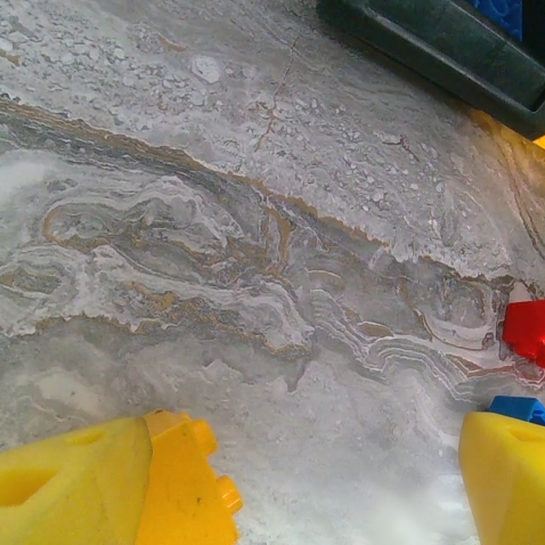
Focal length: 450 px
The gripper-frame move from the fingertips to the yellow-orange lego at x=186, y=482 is 26 millimetres left, 14 millimetres down and 0 millimetres forward.
